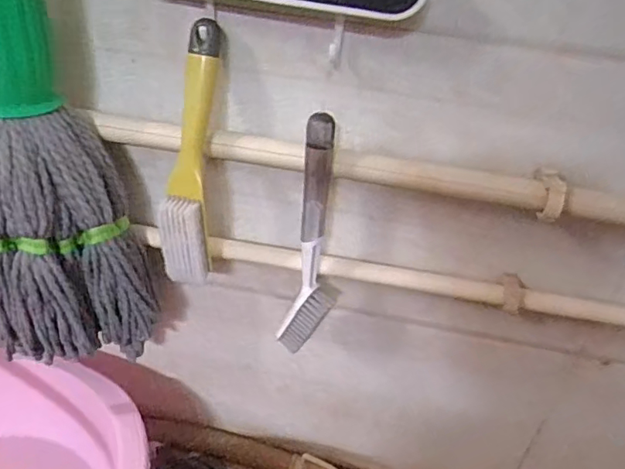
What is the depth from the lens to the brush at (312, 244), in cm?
46.3
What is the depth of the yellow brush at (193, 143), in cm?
44.5
